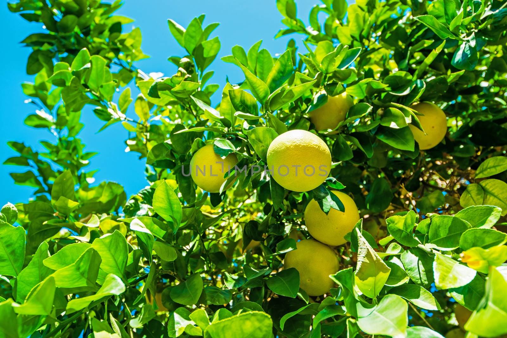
I want the depth gap: how far behind point (x=286, y=161) is point (x=177, y=266), in cm? Tell me briefly. Answer: By about 14.3 centimeters.
Determine whether the green leaf at (x=369, y=268) is located at a distance greater than 150 centimeters from the camera. Answer: no
Need the farther of point (x=452, y=273) and point (x=117, y=257) from the camera. Tell me briefly. Answer: Farther: point (x=117, y=257)
Estimate the real-world distance between point (x=177, y=266) and the green leaf at (x=369, y=268). Report lengths in cm. Tell me briefly. Answer: Estimated: 38.3 centimeters.
